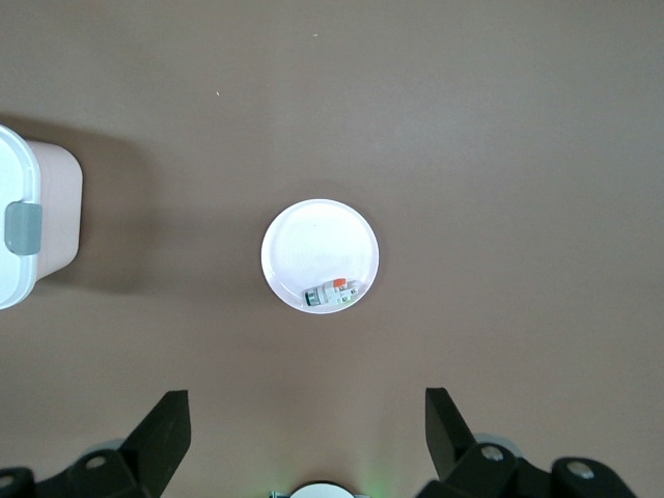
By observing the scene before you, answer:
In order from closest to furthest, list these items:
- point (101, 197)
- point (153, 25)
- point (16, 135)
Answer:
point (16, 135) → point (153, 25) → point (101, 197)

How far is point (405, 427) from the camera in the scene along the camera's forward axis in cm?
70.7

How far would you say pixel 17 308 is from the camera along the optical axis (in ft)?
2.191

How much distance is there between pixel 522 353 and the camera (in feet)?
2.218

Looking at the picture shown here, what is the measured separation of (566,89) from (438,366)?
0.478 metres

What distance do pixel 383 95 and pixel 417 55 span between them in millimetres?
75

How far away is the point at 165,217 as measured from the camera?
63.7 cm

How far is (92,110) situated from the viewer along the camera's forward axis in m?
0.605

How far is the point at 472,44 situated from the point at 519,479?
0.622 metres

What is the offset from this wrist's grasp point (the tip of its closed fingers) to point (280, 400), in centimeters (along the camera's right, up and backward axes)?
(-8.2, -20.2, -53.4)

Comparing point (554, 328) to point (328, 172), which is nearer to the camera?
point (328, 172)

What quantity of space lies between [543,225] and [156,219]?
615 mm

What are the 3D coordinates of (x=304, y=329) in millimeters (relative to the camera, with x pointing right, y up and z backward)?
(-49, -132, -671)

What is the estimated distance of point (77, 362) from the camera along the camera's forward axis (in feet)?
2.255

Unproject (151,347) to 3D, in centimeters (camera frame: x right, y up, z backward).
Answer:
(-31.0, -16.4, -68.0)

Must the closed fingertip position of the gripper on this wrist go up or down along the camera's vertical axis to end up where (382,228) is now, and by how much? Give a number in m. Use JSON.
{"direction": "up", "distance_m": 0.094}

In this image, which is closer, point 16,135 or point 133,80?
point 16,135

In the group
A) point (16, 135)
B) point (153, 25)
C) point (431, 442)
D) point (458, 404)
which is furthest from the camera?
point (458, 404)

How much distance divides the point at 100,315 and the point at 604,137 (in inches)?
33.67

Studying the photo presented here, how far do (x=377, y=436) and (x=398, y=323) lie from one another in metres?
0.216

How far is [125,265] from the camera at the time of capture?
2.141ft

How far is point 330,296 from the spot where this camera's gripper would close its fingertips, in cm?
46.4

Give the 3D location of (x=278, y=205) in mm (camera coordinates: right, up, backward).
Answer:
(-87, 70, -632)

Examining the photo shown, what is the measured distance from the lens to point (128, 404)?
0.702 meters

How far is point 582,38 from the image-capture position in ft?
1.896

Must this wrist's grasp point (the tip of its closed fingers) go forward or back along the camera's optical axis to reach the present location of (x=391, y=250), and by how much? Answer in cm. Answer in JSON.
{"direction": "forward", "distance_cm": 48.0}

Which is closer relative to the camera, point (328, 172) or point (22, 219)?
point (22, 219)
